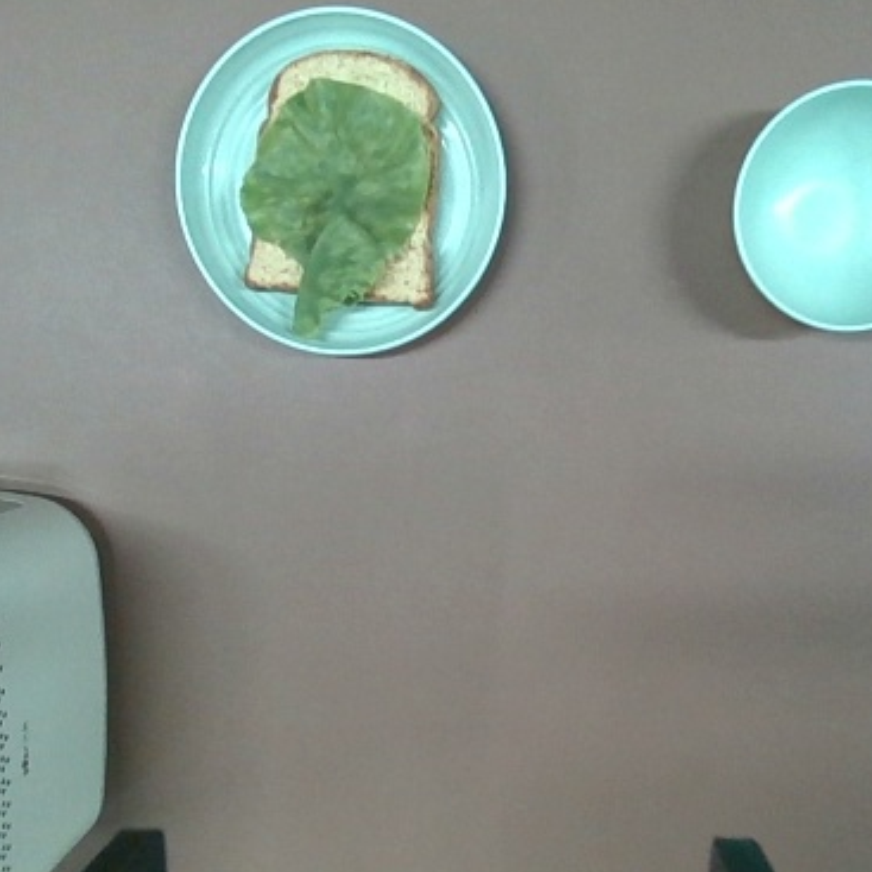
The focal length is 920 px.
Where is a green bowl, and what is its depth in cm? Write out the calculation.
Pixel: (856, 184)
Endpoints: (855, 81), (855, 329)
Apparent size = 329 - 81 = 248 px
True size ≈ 13.5 cm
Depth = focal length * true size / apparent size = 920 * 13.5 / 248 = 50.1 cm
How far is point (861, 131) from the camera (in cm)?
53.2
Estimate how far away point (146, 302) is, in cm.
58.8
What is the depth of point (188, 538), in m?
0.616
